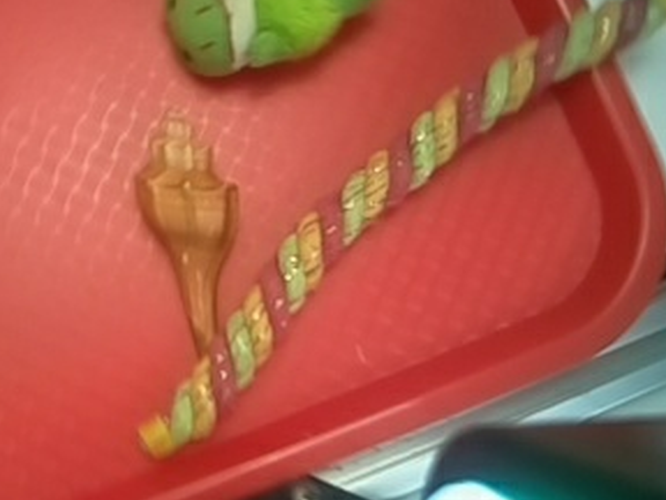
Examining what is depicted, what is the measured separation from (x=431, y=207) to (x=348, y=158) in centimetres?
3.3

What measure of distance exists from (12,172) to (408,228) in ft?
0.46

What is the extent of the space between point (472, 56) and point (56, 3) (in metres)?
0.15

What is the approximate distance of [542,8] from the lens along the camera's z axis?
0.28 metres

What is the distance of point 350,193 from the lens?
25.9 centimetres

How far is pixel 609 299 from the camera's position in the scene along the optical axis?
0.27 metres

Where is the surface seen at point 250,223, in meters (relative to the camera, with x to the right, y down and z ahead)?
(-0.027, -0.009, 0.267)

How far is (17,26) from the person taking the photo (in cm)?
25.9

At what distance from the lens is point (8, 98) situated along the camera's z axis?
255 mm

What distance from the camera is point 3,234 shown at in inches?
9.87

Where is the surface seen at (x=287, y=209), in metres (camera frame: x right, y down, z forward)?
(-0.015, -0.014, 0.269)

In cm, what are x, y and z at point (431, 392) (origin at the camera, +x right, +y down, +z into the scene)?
(3.2, 4.6, 25.8)

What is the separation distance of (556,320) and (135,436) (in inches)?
5.79

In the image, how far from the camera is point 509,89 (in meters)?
0.26

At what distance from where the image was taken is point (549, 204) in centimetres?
28.7

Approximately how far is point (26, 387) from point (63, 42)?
123 millimetres

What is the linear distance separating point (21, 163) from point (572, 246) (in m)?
0.20

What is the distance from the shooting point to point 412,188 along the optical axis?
0.27 m
